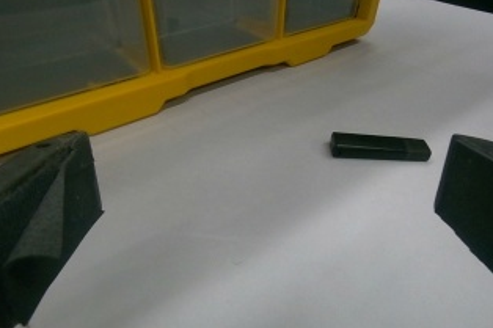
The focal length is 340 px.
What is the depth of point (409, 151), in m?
0.21
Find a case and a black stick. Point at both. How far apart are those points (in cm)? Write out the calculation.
Case: at (115, 94), depth ~ 22.5 cm
Black stick: at (379, 145), depth ~ 21.7 cm
Difference across the image ~ 17.4 cm
Depth difference = 22.5 - 21.7 = 0.8 cm
Straight-line distance = sqrt(difference across the image**2 + depth difference**2) = sqrt(17.4**2 + 0.8**2) = 17.4 cm
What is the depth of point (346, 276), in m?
0.15
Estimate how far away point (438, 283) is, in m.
0.15
